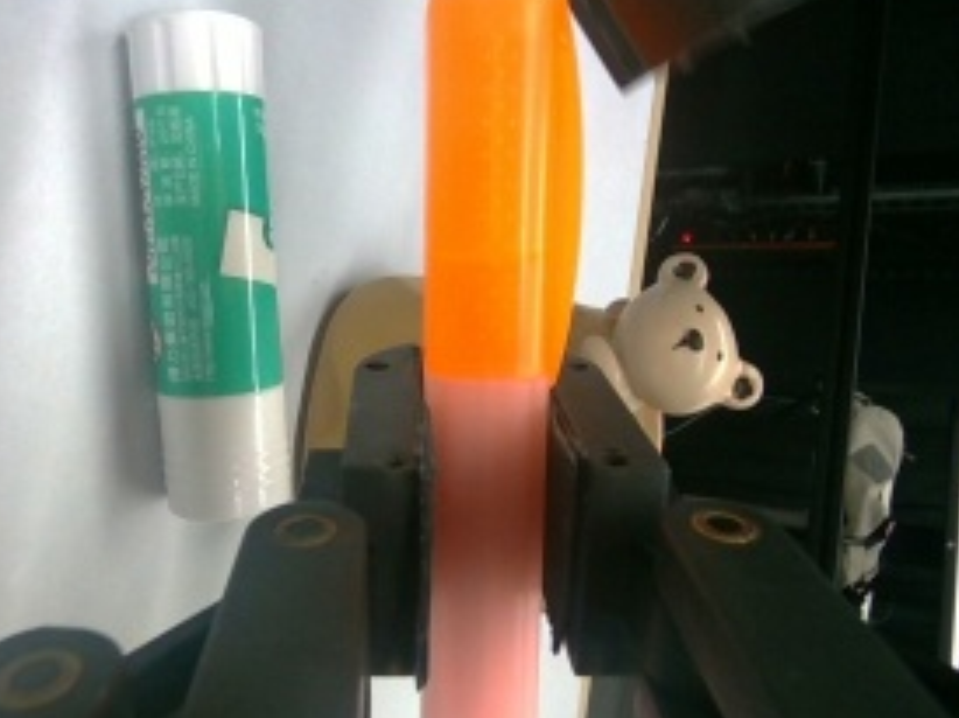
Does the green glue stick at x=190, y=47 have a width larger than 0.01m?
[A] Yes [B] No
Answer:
A
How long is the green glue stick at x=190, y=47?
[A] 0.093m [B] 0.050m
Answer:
A
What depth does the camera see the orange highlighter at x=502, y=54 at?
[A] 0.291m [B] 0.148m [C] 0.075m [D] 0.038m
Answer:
C
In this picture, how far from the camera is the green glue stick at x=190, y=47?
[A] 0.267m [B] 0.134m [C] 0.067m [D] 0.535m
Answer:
B
